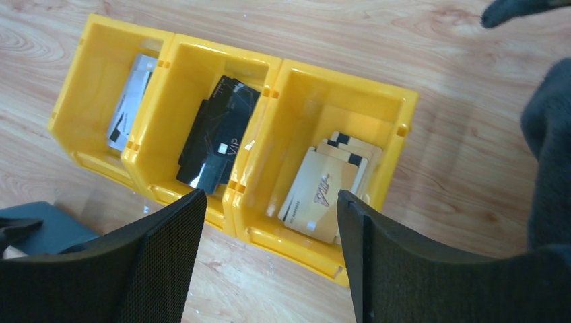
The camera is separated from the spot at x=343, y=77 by 9.7 inches.
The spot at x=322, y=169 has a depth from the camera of 12.1 inches.
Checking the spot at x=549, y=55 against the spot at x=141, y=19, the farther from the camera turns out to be the spot at x=141, y=19.
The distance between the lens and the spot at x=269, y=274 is 12.5 inches.
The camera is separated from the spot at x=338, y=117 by 12.5 inches.
